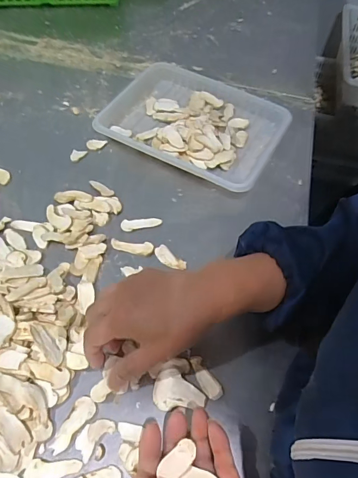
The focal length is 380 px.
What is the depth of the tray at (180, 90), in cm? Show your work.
Edge pixels: (122, 90), (272, 155)
True span ≈ 25.8 cm
Span in pixels = √((272 - 122)² + (155 - 90)²) = 163 px
Distance = focal length × true span / span in pixels = 380 × 25.8 / 163 = 60.1 cm
